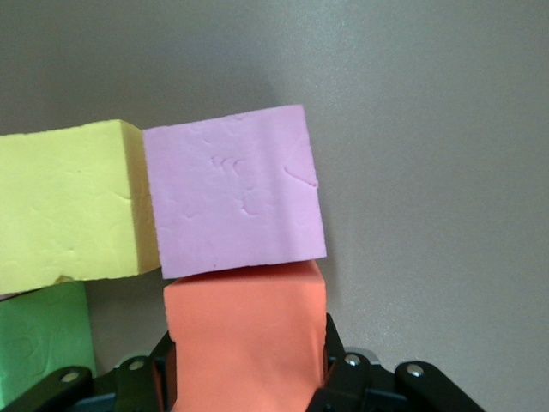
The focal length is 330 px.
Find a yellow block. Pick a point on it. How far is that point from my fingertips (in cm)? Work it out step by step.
Where the fingertips would meet: pixel (254, 328), depth ≈ 16.4 cm
Yellow block: pixel (77, 222), depth ≈ 12.8 cm
Ahead = object depth - fingertip depth = 12.8 - 16.4 = -3.6 cm
Right of the fingertips ≈ -6.6 cm
Down from the fingertips ≈ -5.4 cm
Straight-line distance = sqrt(ahead^2 + right^2 + down^2) = sqrt((-3.6)^2 + (-6.6)^2 + (-5.4)^2) = 9.3 cm
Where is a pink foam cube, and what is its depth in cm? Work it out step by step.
Location: (233, 182)
Edge pixels: (153, 204), (316, 180)
Apparent size = sqrt((316 - 153)^2 + (204 - 180)^2) = 165 px
Real size ≈ 6.4 cm
Distance = focal length * real size / apparent size = 330 * 6.4 / 165 = 12.8 cm
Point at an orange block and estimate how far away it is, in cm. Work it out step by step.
Location: (246, 326)
Edge pixels: (176, 346), (325, 334)
Apparent size = sqrt((325 - 176)^2 + (346 - 334)^2) = 149 px
Real size ≈ 5.5 cm
Distance = focal length * real size / apparent size = 330 * 5.5 / 149 = 12.2 cm
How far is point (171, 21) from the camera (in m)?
0.190
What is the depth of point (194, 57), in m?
0.189
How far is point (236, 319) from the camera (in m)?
0.121
